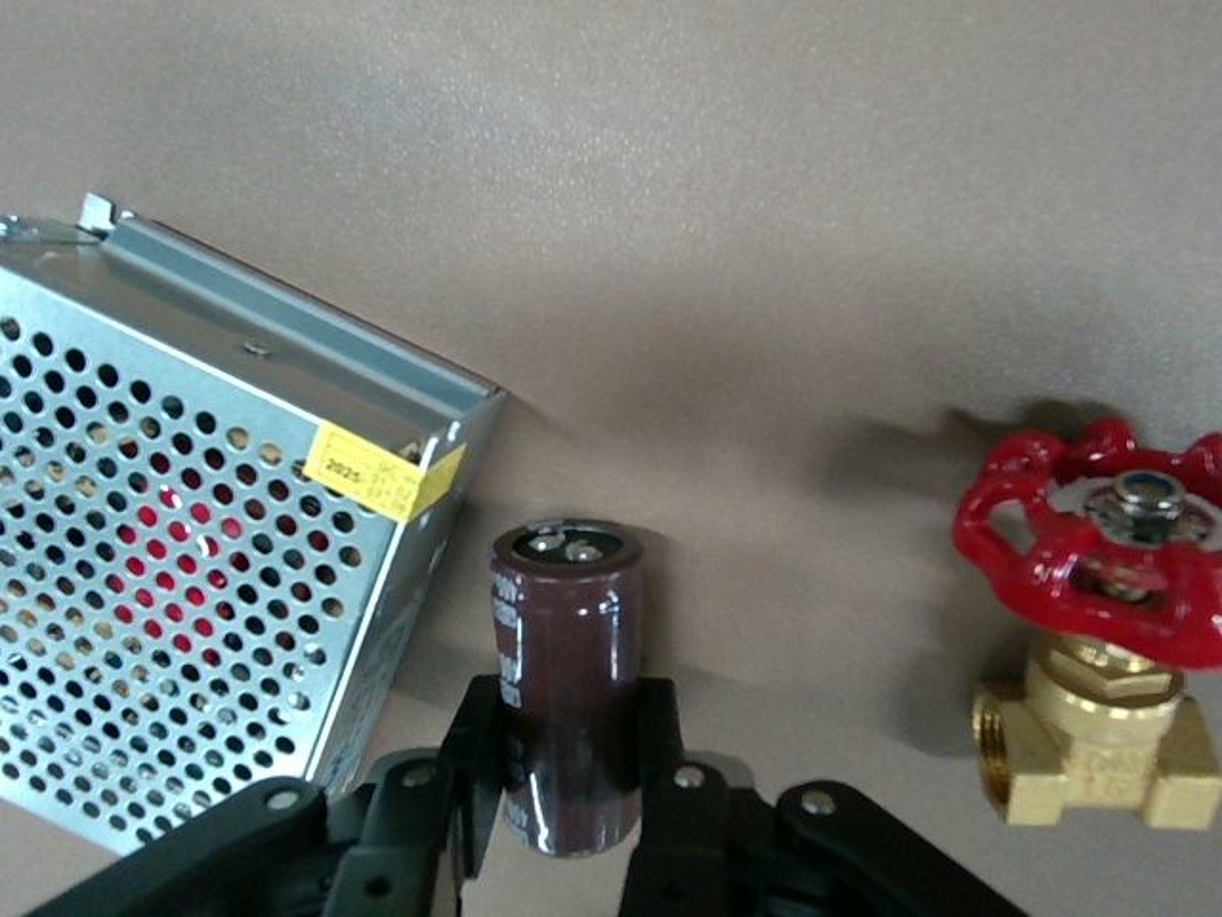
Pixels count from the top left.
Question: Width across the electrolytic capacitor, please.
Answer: 2.7 cm.

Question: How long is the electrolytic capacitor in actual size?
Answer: 6.7 cm.

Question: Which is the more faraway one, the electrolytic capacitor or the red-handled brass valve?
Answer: The electrolytic capacitor.

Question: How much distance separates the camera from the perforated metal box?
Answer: 13.1 cm.

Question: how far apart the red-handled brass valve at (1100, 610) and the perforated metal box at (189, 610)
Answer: 14.6 cm.

